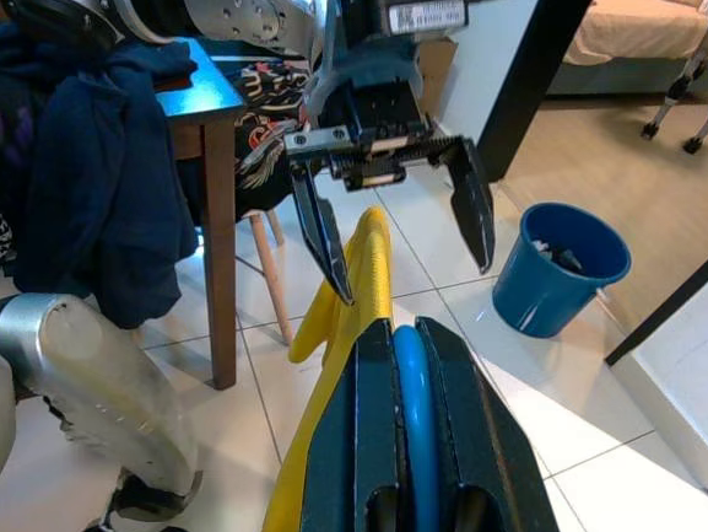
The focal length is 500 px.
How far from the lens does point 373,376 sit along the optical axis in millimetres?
80

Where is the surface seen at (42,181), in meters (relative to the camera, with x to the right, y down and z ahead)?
(-0.329, -0.089, 0.528)

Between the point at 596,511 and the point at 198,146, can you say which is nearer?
the point at 198,146

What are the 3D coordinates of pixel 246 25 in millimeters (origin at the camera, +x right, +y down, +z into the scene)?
(-68, -152, 315)

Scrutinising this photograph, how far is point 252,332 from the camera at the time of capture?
1189 mm

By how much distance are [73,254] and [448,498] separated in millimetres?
616

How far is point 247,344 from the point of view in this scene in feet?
3.828

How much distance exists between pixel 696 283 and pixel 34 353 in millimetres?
1201

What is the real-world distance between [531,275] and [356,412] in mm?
1219

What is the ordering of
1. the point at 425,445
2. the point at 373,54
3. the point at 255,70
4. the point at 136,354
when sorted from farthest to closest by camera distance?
the point at 255,70 → the point at 136,354 → the point at 373,54 → the point at 425,445

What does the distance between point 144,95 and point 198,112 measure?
0.215ft

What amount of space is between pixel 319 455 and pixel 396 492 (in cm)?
1.3

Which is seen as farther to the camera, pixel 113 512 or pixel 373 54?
pixel 113 512

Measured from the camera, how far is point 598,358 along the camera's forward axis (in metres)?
1.316

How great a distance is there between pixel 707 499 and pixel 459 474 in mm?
1374

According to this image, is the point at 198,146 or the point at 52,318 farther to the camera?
the point at 198,146

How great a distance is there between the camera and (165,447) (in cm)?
53.8

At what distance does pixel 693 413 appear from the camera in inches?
43.95

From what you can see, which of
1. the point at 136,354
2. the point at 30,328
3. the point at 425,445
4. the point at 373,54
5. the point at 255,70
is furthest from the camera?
the point at 255,70

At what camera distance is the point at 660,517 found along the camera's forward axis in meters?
1.052

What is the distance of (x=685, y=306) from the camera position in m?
1.096

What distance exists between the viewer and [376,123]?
251 millimetres

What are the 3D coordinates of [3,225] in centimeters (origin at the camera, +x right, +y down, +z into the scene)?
(-37.1, -4.3, 53.0)
